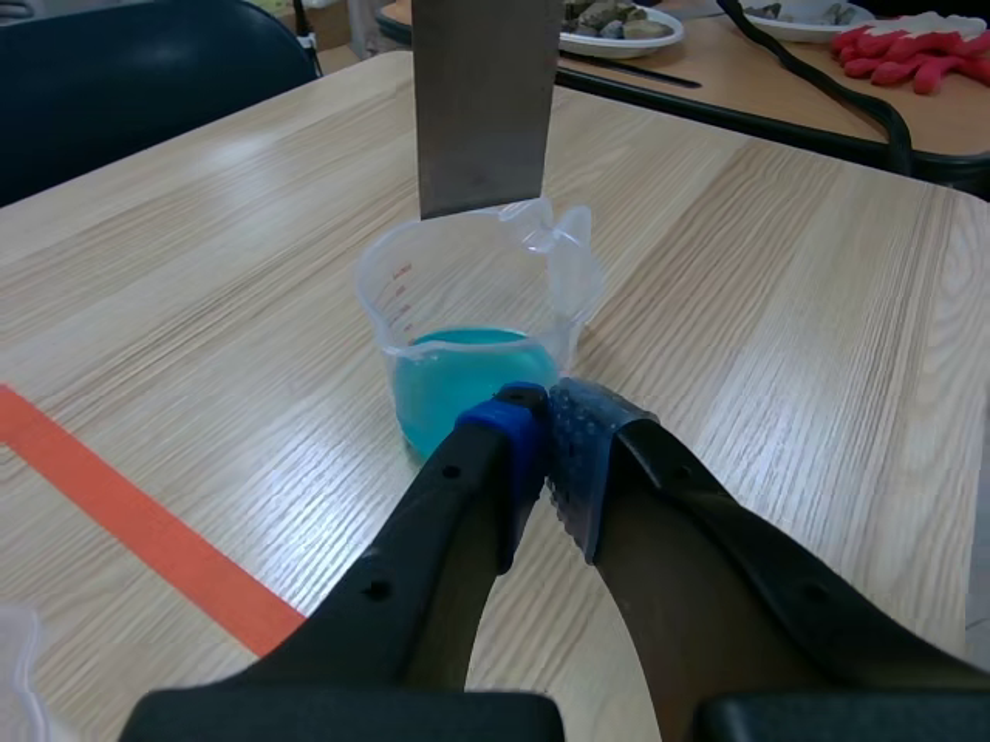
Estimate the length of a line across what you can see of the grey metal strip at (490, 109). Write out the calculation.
Real size: about 4.2 cm
Opposite edges: (416, 109), (549, 109)
Size in the image = 549 - 416 = 133 px
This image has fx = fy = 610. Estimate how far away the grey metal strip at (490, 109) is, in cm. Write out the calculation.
Distance = focal length * real size / size in the image = 610 * 4.2 / 133 = 19.3 cm
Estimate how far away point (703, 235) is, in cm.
41.9
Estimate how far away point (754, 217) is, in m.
0.437
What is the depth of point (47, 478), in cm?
26.6
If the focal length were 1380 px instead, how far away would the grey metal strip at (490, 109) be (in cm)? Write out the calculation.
Distance = focal length * real size / size in the image = 1380 * 4.2 / 133 = 43.6 cm
